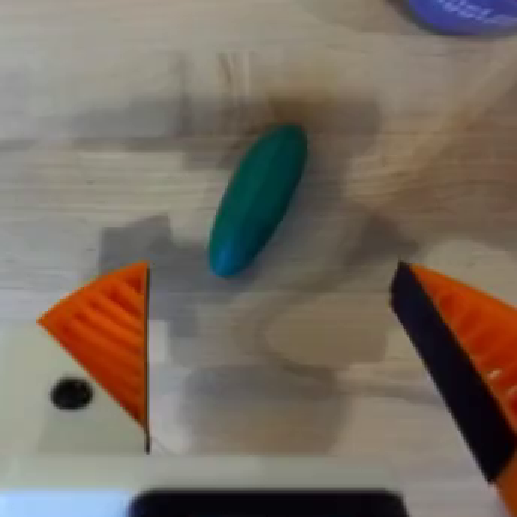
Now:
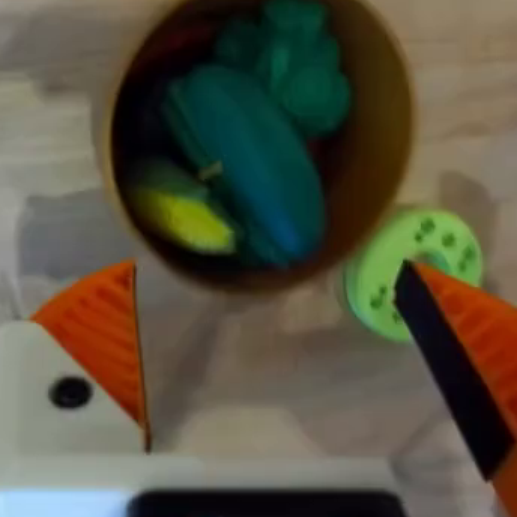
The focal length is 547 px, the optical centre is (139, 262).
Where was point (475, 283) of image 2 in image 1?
out of view
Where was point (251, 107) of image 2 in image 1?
out of view
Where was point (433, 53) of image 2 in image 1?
out of view
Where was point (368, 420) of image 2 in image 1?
out of view
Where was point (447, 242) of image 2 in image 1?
out of view
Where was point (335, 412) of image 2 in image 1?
out of view
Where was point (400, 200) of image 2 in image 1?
out of view
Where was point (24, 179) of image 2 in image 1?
out of view
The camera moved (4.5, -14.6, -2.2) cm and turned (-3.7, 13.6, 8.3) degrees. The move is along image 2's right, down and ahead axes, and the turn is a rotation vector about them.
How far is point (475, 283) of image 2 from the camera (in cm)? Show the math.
Same point in image 1: out of view, so can't triangulate
Depth by eye ≈ 36.0 cm
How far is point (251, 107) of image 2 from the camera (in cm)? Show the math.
Same point in image 1: out of view, so can't triangulate
Depth by eye ≈ 22.7 cm
